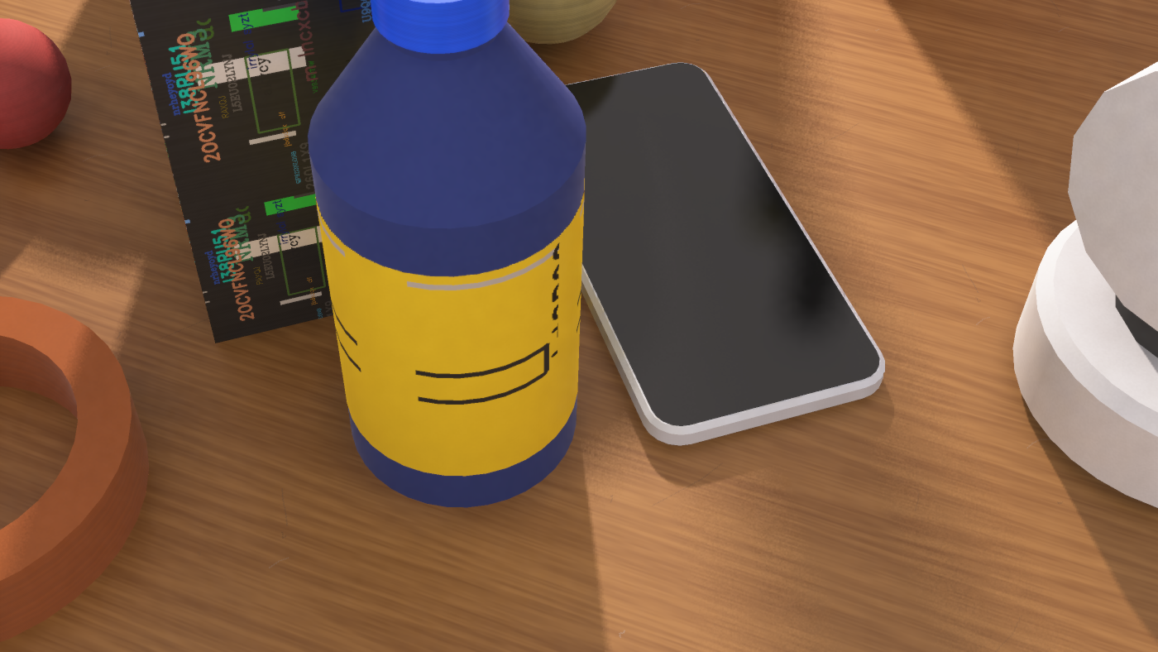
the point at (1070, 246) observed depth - 43 centimetres
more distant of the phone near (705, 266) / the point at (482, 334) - The phone near (705, 266)
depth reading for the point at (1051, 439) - 42 centimetres
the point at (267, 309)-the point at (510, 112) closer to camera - The point at (510, 112)
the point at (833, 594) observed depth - 39 centimetres
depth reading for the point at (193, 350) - 44 centimetres
